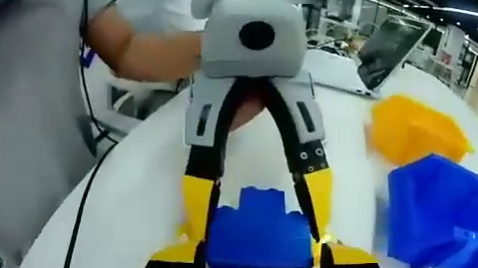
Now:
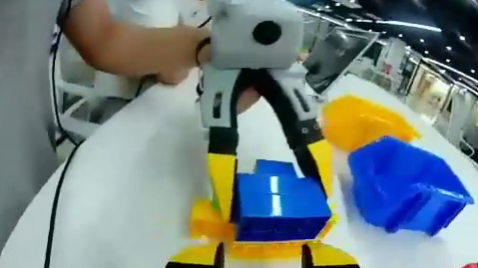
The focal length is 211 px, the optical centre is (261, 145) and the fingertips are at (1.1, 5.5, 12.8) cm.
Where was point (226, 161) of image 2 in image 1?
[201, 188]
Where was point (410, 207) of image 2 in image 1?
[441, 251]
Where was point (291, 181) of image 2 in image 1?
[275, 219]
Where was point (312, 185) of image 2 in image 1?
[301, 225]
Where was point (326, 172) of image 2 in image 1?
[323, 209]
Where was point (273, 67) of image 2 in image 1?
[275, 75]
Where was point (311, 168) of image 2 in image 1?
[306, 202]
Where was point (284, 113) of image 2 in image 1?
[286, 131]
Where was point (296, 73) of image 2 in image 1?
[303, 82]
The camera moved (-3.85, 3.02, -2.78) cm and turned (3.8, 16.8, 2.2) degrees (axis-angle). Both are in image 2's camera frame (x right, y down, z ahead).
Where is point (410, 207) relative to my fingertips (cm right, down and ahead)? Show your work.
Match in image 1: (441, 251)
Lens distortion: too large to triangulate
Depth by eye ~ 18.3 cm
Right of the camera ~ 16.4 cm
Down from the camera ~ 6.9 cm
From the fingertips = (right, down, depth) - fingertips = (16.4, 6.9, 18.3) - (1.1, 5.5, 12.8) = (15.3, 1.4, 5.5) cm
Is that point where the fingertips would close? no
